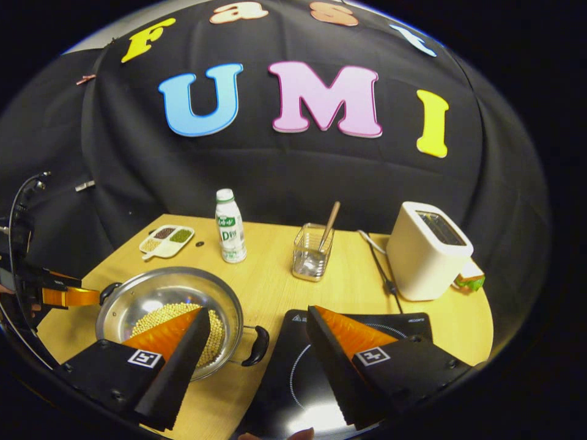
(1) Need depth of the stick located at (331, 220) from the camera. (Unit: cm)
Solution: It's roughly 45.9 cm from the lens.
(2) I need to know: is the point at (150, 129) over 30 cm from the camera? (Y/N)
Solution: Y
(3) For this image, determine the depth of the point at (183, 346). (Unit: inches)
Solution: The camera is 2.9 in from the point at (183, 346).
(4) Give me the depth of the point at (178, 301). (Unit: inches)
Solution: That's 11.3 in.
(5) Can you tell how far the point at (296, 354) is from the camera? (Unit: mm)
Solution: It's 219 mm away.
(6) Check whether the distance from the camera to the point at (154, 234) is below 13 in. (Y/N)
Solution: N
